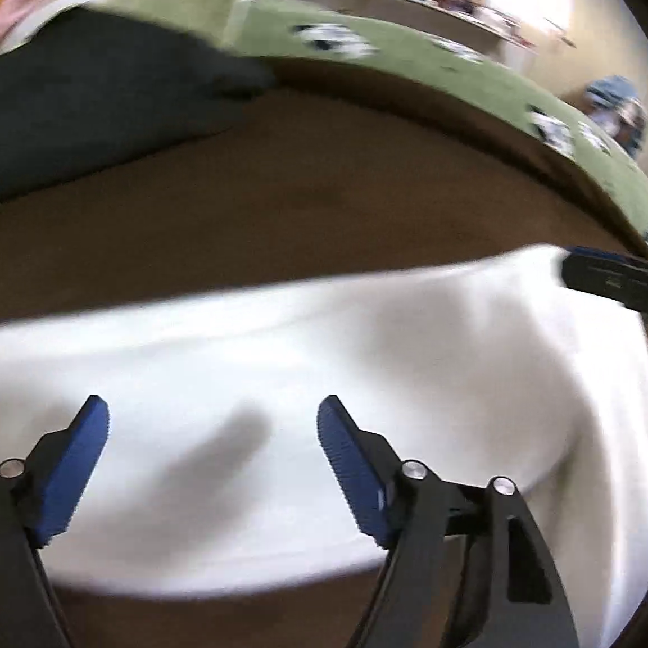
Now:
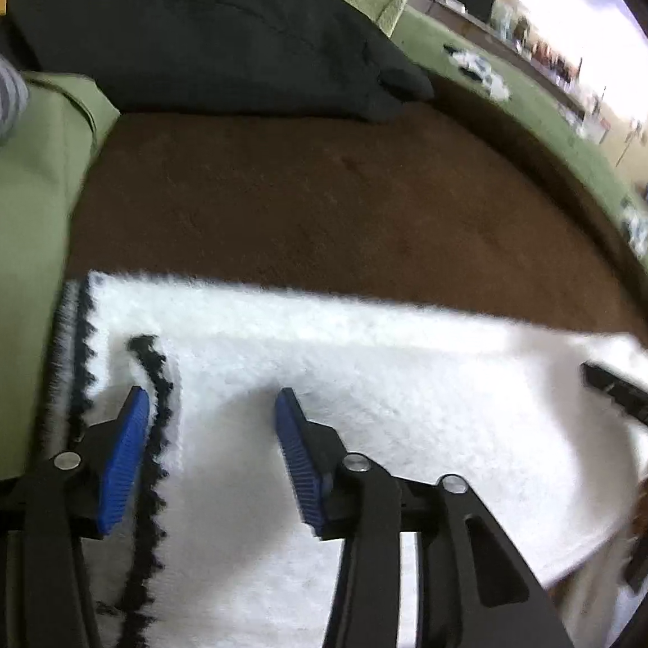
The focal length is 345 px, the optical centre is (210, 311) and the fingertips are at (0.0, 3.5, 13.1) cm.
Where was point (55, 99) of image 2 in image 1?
out of view
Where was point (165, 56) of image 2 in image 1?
[22, 146]
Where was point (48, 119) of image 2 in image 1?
out of view
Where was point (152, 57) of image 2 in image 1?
[13, 149]
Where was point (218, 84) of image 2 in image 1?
[62, 156]
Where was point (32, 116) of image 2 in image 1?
out of view
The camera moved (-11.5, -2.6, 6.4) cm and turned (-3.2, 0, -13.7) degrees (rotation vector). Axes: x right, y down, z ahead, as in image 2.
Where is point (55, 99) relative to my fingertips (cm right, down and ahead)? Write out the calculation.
Same point in image 1: out of view, so can't triangulate
Estimated depth ~ 15.4 cm
Right of the camera ~ -8.8 cm
Down from the camera ~ -12.1 cm
Offset = (right, down, depth) - fingertips = (-8.8, -12.1, 15.4) - (0.0, 3.5, 13.1) = (-8.8, -15.6, 2.3) cm
Between the fingers? no
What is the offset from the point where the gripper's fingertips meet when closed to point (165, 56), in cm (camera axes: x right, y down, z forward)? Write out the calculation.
Same point in image 1: (22, 146)
Lens distortion: too large to triangulate
Estimated depth ~ 22.5 cm
Right of the camera ~ -3.7 cm
Down from the camera ~ -21.1 cm
Offset = (right, down, depth) - fingertips = (-3.7, -21.1, 22.5) - (0.0, 3.5, 13.1) = (-3.7, -24.6, 9.4) cm
Between the fingers? no
